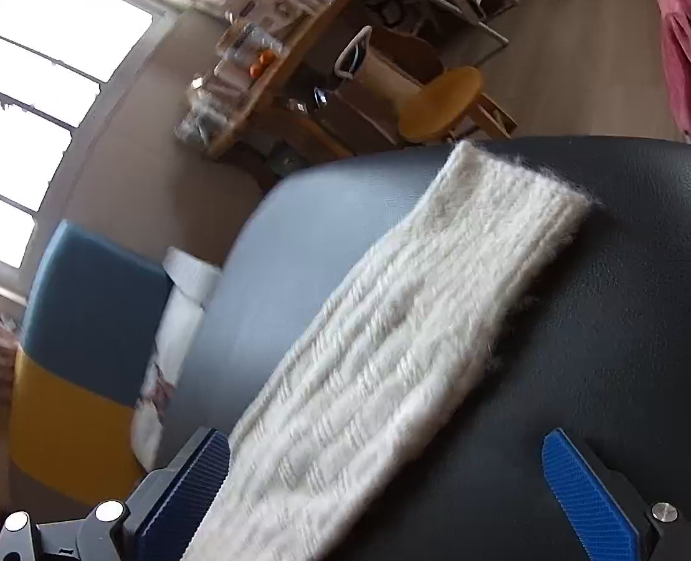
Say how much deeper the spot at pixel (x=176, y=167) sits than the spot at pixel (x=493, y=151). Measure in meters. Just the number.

0.965

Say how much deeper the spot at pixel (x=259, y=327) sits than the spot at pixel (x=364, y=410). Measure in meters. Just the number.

0.141

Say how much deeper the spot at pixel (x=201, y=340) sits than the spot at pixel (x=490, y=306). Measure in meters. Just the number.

0.298

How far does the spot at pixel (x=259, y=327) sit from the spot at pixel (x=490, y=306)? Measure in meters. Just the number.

0.222

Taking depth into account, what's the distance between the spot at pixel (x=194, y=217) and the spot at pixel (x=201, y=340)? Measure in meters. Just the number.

0.871

